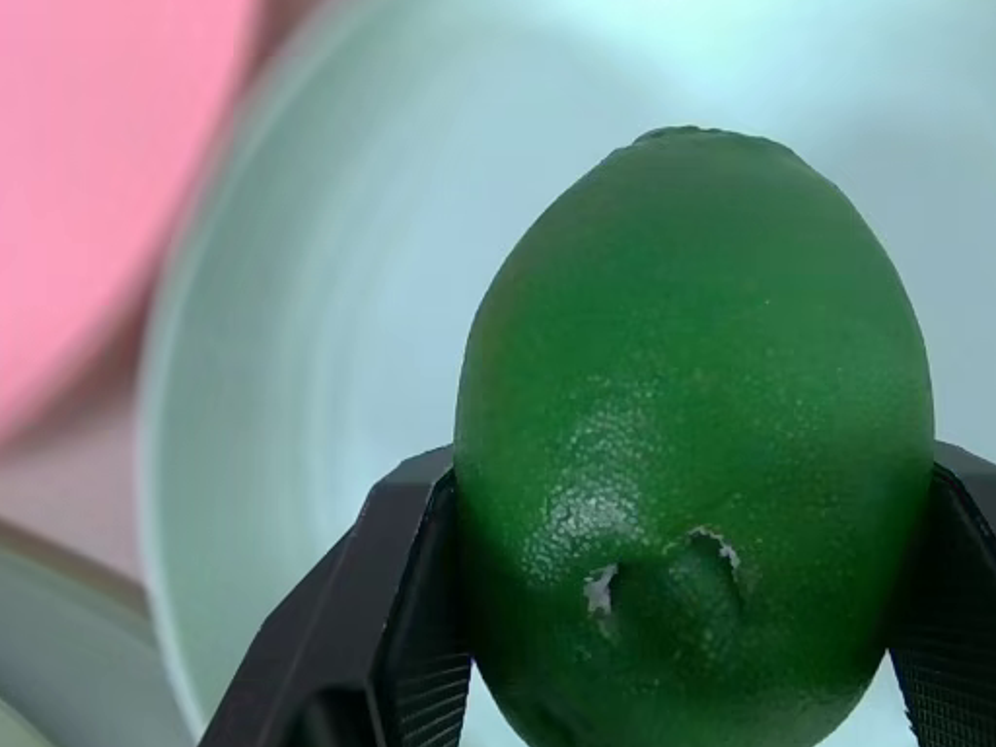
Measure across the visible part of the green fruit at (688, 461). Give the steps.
Physical size: about 4.8 cm
Edge pixels: (456, 461), (930, 461)
Size in the image = 930 - 456 = 474 px
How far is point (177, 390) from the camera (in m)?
0.140
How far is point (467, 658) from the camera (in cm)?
8.3
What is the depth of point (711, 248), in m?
0.073
